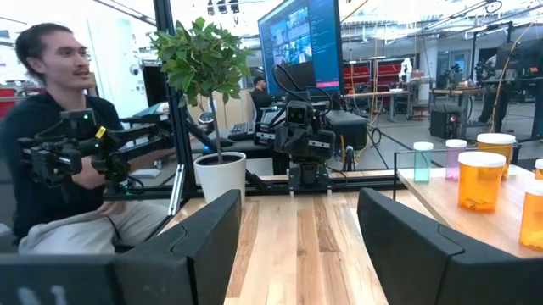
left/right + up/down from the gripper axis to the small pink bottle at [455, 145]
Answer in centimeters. Shift 26.6 centimetres right and 7.9 centimetres down.
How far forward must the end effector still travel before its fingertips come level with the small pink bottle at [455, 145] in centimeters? It's 30.3 centimetres.
